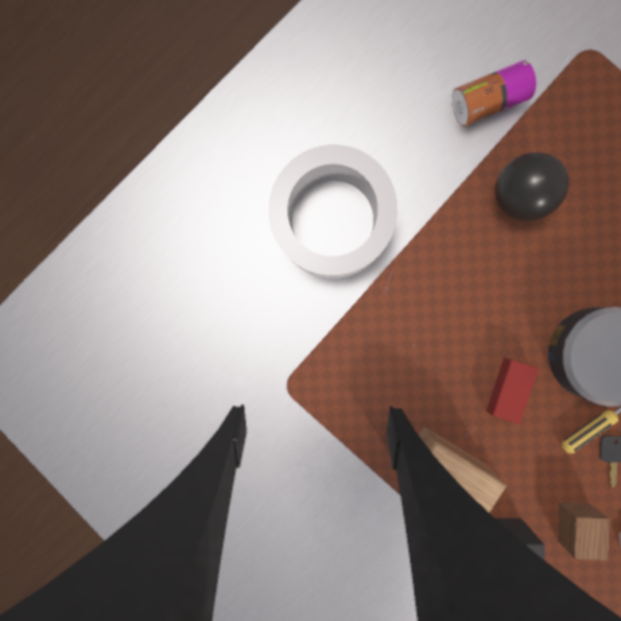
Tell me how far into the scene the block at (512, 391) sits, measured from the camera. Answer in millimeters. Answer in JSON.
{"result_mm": 379}
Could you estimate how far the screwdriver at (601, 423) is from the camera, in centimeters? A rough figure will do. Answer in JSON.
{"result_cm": 38}
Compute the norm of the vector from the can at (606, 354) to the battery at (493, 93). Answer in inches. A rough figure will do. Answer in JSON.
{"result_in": 9}
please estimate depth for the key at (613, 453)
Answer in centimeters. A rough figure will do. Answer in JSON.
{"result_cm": 39}
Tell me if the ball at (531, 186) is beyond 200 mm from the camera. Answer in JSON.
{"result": true}
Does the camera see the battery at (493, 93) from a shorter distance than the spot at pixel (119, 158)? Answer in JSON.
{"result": true}
